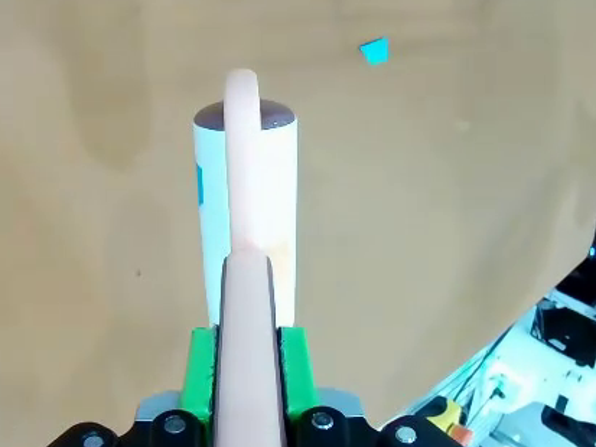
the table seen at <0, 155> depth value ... 26.4 cm.
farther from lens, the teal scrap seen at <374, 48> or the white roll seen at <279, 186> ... The teal scrap.
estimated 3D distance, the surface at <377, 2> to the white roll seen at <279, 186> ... 30.2 cm.
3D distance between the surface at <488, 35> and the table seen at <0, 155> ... 51.0 cm.
